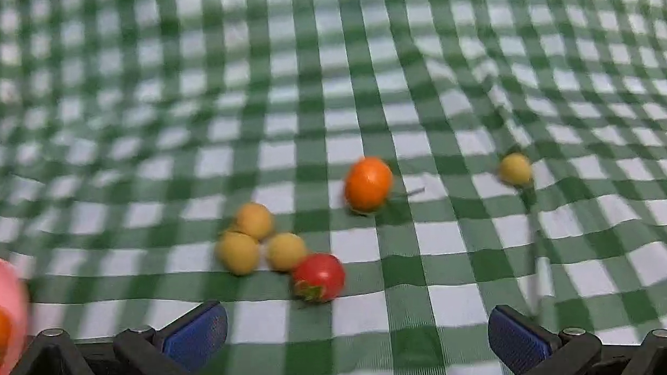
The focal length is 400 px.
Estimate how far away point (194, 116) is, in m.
0.414
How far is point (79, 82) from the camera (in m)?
0.436
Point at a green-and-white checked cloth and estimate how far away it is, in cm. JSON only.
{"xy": [172, 39], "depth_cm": 46.1}
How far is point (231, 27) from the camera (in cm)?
47.1
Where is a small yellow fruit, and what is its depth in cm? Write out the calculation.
Location: (286, 250)
Opposite edges: (270, 266), (299, 237)
Span in pixels = sqrt((299 - 270)^2 + (266 - 237)^2) = 41 px
Actual span ≈ 2.7 cm
Distance from the camera = focal length * actual span / span in pixels = 400 * 2.7 / 41 = 26.3 cm
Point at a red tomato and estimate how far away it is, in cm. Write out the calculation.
Location: (319, 277)
Opposite edges: (291, 277), (345, 277)
Span in pixels = 345 - 291 = 54 px
Actual span ≈ 3.1 cm
Distance from the camera = focal length * actual span / span in pixels = 400 * 3.1 / 54 = 23.0 cm
